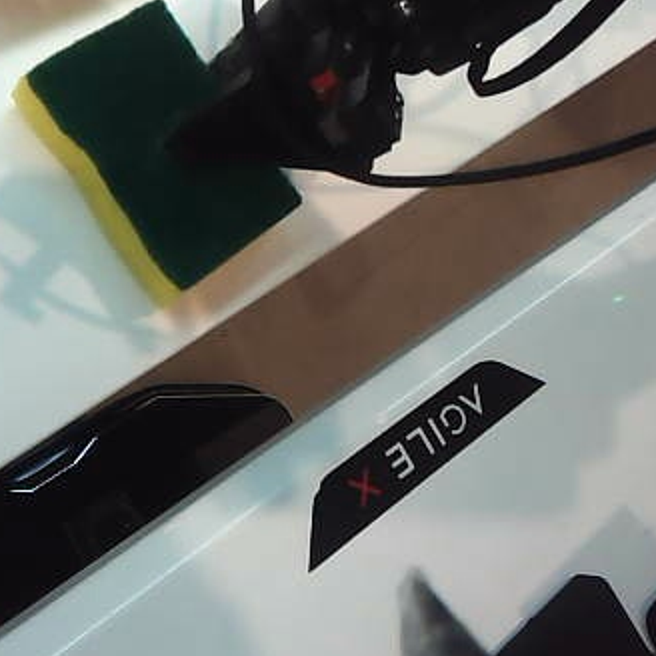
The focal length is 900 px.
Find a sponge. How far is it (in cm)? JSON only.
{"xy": [109, 101], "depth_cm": 34.9}
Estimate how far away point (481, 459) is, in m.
0.411
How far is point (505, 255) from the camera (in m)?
0.464
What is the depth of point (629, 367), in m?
0.458
